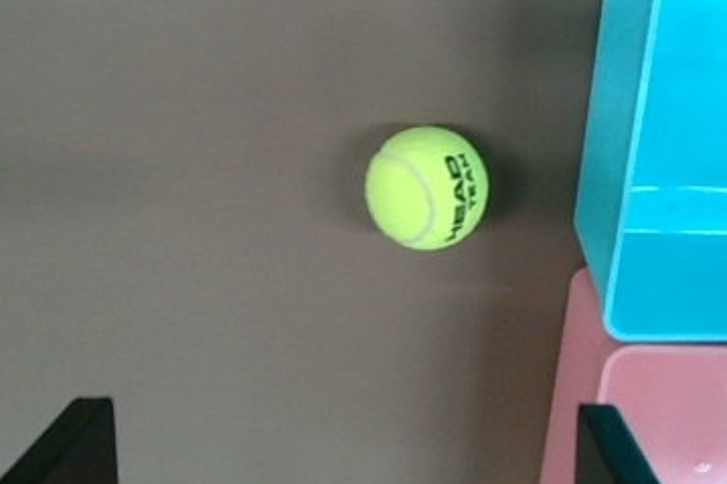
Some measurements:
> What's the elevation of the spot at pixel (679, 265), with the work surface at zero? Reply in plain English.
It's 3.2 centimetres up.
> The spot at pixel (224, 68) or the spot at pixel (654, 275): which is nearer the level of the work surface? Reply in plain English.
It's the spot at pixel (224, 68).
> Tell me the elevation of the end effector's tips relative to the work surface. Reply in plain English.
I'd estimate 28.8 centimetres.
